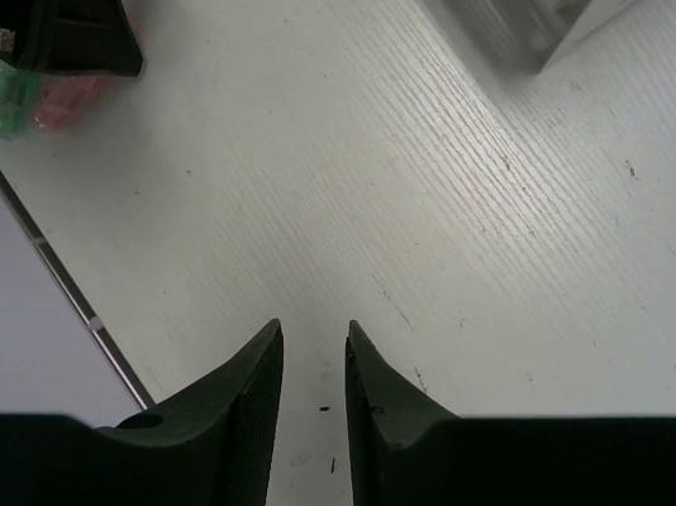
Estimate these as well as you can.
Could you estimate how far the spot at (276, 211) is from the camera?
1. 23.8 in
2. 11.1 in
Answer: 2. 11.1 in
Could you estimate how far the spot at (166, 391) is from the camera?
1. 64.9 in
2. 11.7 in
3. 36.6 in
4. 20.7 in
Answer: 2. 11.7 in
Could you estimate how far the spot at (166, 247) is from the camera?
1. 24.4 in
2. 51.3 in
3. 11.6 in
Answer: 3. 11.6 in
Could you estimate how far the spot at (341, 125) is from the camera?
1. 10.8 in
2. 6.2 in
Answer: 1. 10.8 in
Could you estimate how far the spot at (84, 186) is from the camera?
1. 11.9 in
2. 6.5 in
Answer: 1. 11.9 in
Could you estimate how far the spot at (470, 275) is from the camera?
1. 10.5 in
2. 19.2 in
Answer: 1. 10.5 in
